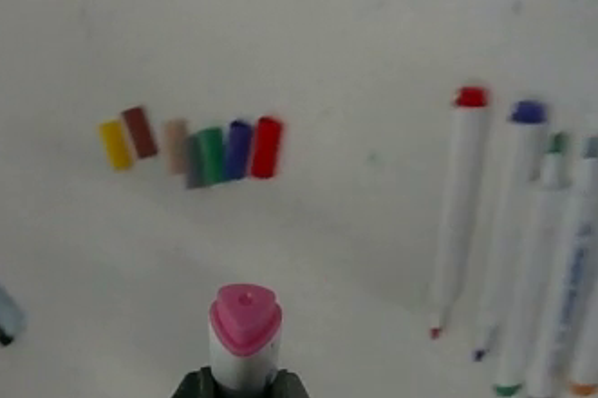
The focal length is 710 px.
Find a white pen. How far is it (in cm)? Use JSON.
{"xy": [528, 120], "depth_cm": 26.2}
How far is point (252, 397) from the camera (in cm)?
13.4
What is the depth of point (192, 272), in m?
0.432
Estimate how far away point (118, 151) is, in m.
0.443
